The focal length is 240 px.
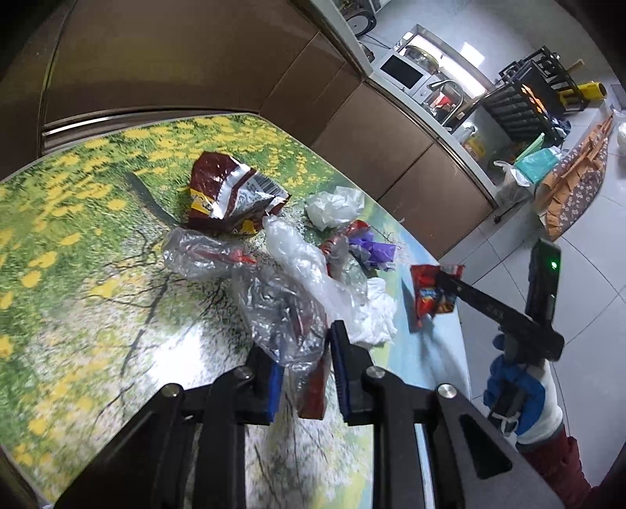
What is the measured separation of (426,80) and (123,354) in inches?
72.70

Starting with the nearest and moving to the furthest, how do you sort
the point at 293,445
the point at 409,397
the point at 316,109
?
the point at 409,397
the point at 293,445
the point at 316,109

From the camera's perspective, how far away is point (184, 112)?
0.36 m

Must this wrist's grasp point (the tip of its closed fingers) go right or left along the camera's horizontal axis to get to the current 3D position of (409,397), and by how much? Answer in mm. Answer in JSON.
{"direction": "right", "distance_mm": 31}

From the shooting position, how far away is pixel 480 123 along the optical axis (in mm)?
1122

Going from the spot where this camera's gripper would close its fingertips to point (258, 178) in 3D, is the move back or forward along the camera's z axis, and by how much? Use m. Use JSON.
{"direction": "forward", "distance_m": 0.069}

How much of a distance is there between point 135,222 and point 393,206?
1.17 metres

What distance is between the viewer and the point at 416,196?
107.1 centimetres

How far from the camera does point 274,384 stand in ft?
0.25

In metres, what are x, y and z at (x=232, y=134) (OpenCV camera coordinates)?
(-0.120, -0.198, 0.319)

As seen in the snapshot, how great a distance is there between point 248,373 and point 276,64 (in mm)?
645

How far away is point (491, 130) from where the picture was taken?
1.11m

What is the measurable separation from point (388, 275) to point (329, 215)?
125mm

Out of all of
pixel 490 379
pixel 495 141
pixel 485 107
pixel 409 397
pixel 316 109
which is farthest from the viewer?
pixel 495 141

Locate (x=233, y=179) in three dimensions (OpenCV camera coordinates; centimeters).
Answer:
(-6.2, -6.9, 18.1)

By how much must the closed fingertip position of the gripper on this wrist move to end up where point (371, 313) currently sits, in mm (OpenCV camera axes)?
(56, 10, 78)

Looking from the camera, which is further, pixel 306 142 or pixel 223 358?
pixel 306 142

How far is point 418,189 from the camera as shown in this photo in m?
1.05

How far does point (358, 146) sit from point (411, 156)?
26.6cm

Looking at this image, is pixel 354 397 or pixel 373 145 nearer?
pixel 354 397

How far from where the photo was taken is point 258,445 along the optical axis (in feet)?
0.34

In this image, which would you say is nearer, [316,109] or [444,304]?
[444,304]

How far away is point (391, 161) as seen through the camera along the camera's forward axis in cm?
104.1

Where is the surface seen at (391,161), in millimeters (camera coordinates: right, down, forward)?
(395, -492, 1043)

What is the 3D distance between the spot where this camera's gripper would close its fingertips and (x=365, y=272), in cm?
16.8

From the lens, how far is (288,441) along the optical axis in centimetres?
11.3

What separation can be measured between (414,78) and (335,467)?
1847 mm
